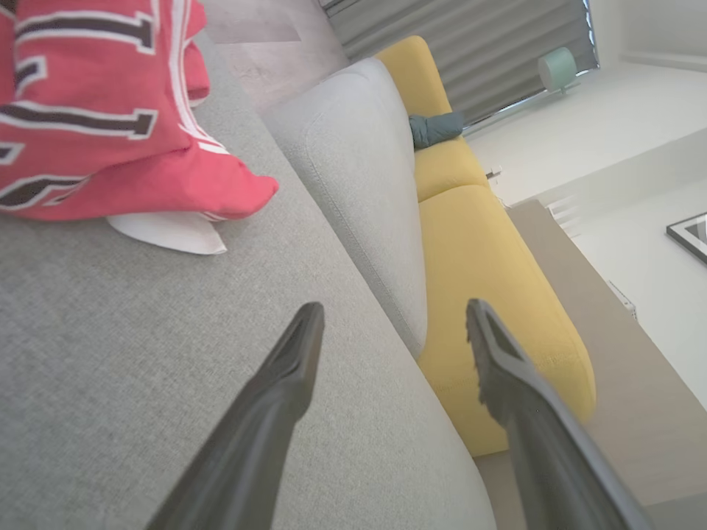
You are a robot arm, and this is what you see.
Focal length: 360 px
**Question:** Looking at this photo, what's the depth of the point at (x=583, y=321)?
**Answer:** 108.2 centimeters.

**Question:** Which is closer to where the photo was taken from, the point at (x=596, y=358) or the garment at (x=68, y=111)?
**Answer:** The garment at (x=68, y=111).

**Question:** Measure the garment at (x=68, y=111) to the point at (x=404, y=182), straight line.
**Answer:** 115.2 centimeters.

**Question:** Estimate the distance between the camera and the point at (x=448, y=67).
**Answer:** 334.1 centimeters.

**Question:** Give the depth of the point at (x=404, y=182) relative to the camera.
**Answer:** 122.0 centimeters.

